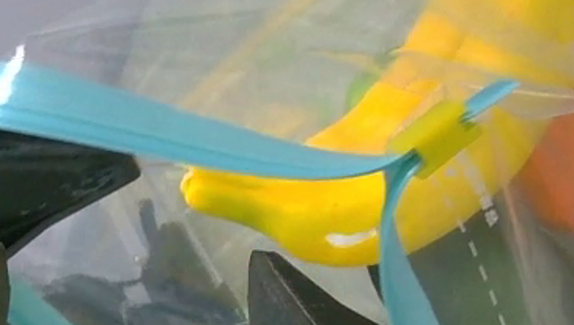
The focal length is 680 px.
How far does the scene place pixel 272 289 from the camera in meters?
0.12

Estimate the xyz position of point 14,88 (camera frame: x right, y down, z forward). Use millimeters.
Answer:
(-55, -15, 132)

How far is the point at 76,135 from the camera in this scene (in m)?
0.14

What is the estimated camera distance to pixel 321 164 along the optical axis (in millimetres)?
152

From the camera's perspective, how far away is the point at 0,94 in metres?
0.13

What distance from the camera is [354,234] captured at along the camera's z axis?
21.9 centimetres

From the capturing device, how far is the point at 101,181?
6.45 inches

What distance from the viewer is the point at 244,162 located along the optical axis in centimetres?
14.3

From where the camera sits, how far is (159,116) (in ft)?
0.46

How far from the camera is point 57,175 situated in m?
0.16
